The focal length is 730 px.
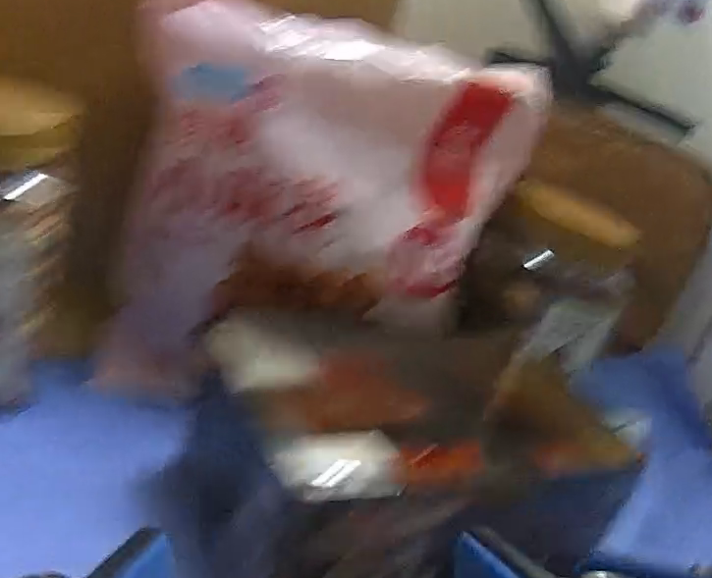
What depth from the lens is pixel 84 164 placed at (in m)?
0.389

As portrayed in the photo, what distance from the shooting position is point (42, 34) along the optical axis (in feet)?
1.144

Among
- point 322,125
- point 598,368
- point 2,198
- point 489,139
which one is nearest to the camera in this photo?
point 2,198

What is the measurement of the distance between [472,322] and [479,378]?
4.12 inches

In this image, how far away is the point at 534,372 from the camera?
40.9 centimetres

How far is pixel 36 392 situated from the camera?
1.237 ft

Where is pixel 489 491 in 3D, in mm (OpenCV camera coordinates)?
(55, 81, 286)

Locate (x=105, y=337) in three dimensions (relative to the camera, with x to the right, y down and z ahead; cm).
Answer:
(-14.4, 2.6, 40.6)

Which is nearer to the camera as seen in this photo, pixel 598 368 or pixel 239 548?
pixel 239 548

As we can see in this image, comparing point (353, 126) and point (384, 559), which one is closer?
point (384, 559)

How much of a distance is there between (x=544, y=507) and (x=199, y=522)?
0.158 metres

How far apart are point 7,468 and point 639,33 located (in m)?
0.486

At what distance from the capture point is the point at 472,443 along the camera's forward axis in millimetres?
309

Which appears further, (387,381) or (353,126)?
(353,126)

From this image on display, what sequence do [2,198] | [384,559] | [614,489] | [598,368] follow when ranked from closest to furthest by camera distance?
[384,559] → [2,198] → [614,489] → [598,368]

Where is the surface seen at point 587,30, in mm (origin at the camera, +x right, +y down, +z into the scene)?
(168, -190, 491)

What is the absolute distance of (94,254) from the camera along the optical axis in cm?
41.0

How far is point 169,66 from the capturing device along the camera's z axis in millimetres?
357

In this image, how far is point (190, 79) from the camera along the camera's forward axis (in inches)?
14.07

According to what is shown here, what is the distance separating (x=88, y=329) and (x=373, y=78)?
22.0 cm

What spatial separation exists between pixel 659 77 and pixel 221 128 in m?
0.375

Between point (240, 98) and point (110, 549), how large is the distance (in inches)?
8.88

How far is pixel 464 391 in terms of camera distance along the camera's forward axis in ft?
1.158
